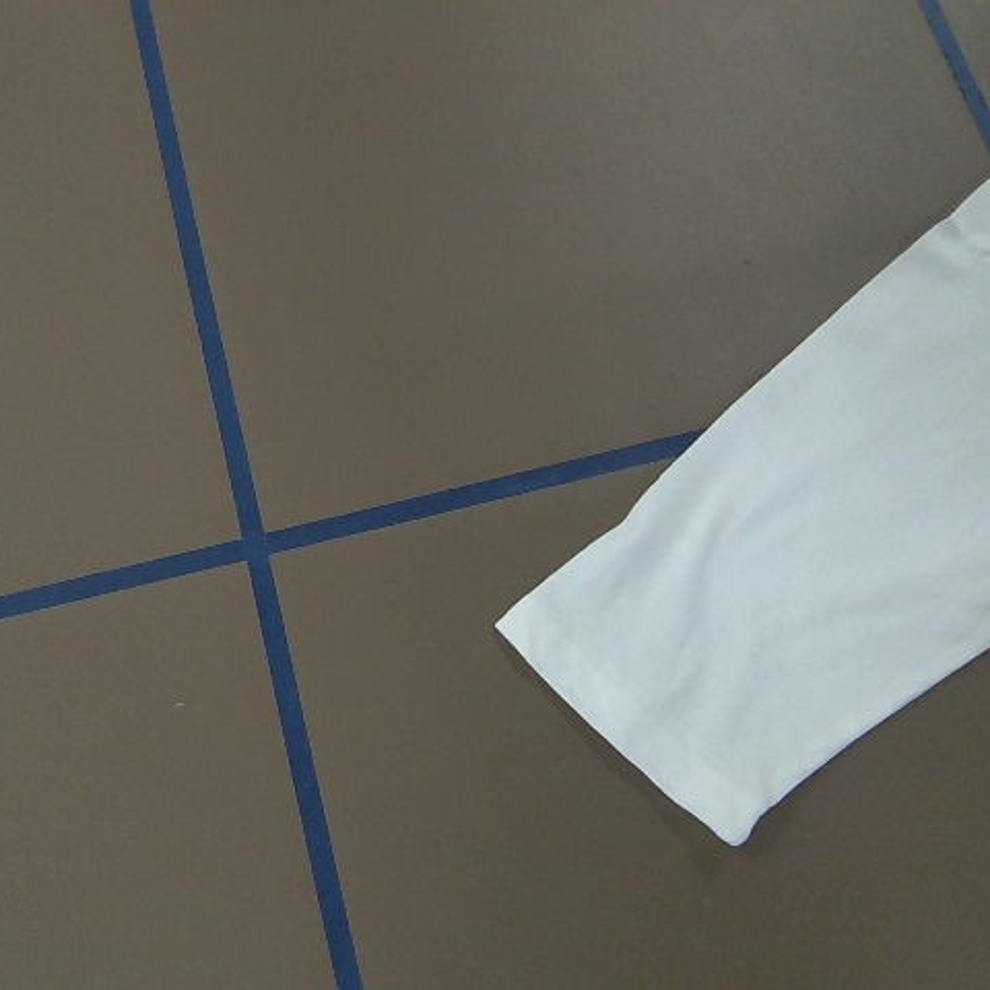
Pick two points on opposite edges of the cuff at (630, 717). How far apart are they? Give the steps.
Actual span: about 13.1 cm
Opposite edges: (513, 608), (750, 829)
Apparent span = sqrt((750 - 513)^2 + (829 - 608)^2) = 324 px
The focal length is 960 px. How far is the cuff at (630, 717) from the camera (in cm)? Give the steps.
Depth = focal length * actual span / apparent span = 960 * 13.1 / 324 = 38.8 cm
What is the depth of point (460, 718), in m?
0.407
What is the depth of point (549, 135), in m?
0.478
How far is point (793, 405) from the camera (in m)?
0.441
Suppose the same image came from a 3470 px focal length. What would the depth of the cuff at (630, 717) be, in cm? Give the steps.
Depth = focal length * actual span / apparent span = 3470 * 13.1 / 324 = 140.3 cm
